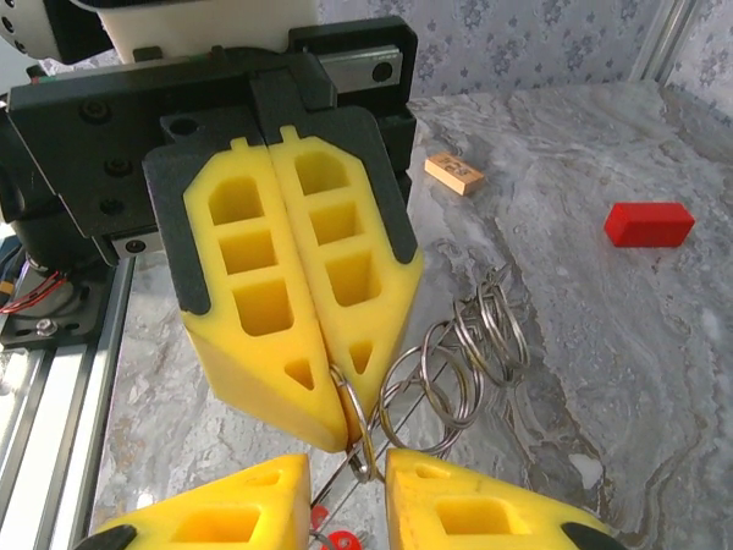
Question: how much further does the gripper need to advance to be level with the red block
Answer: 32.9 cm

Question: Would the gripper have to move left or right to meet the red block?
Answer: right

